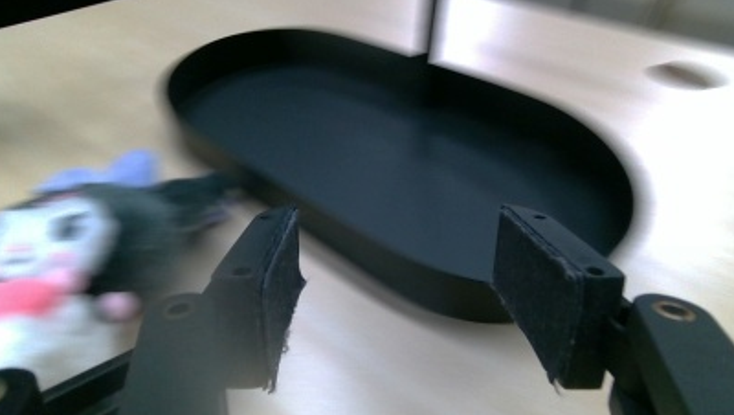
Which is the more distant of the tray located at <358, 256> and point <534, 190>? Point <534, 190>, I'd say.
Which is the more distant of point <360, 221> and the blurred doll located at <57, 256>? Point <360, 221>, I'd say.
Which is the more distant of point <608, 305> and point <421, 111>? Point <421, 111>, I'd say.
